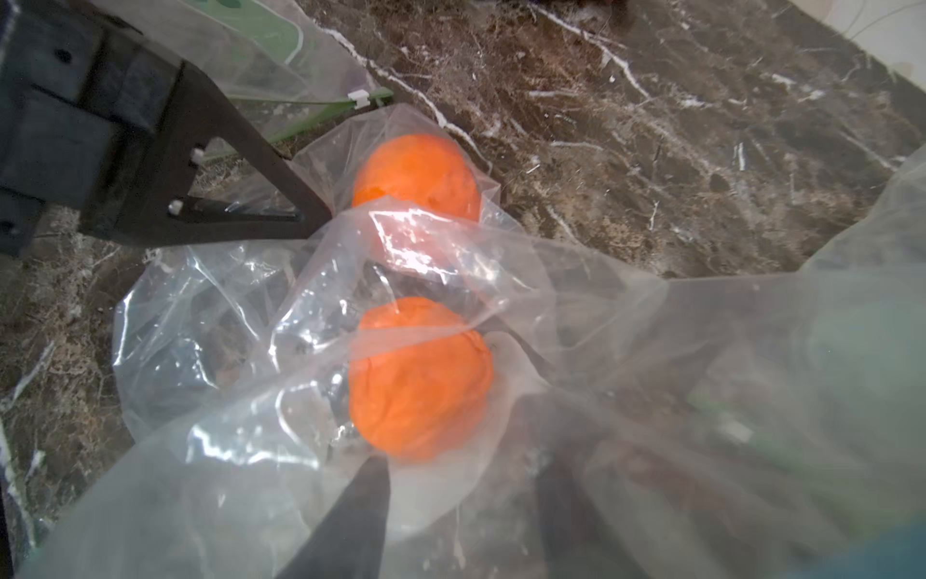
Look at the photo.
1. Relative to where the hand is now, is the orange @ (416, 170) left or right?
left
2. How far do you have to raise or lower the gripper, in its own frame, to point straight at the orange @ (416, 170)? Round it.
6 centimetres up
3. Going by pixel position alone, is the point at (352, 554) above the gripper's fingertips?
no
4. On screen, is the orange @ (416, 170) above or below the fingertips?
above
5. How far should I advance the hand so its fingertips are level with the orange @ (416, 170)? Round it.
11 centimetres
